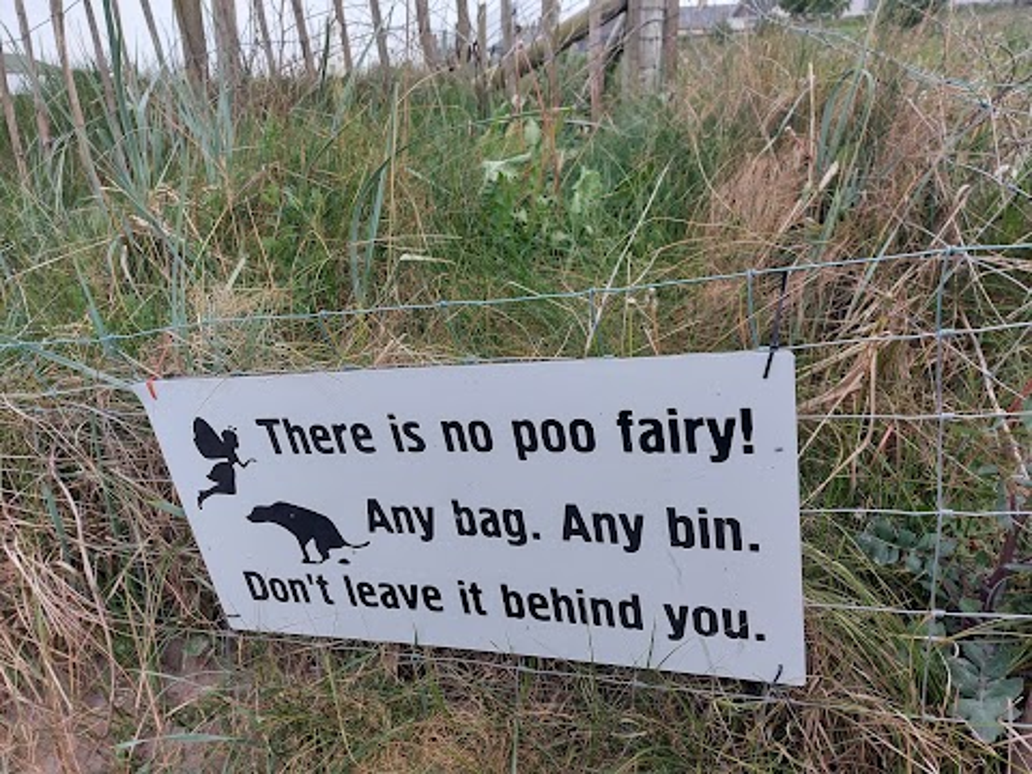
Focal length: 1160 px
Question: What's the range from the camera to the black zip tie at 777,321, in m? No need to be exact.
Answer: 1.5 meters

Question: What's the range from the camera to the white sign, in m? No need to be exact.
Answer: 1.7 meters

Question: Nearer to camera: the surface at 207,201, or the surface at 663,622?
Answer: the surface at 663,622

Question: How far is the surface at 325,648 from where the picture was taken, in m? No need to be exact.
Answer: 1.9 meters

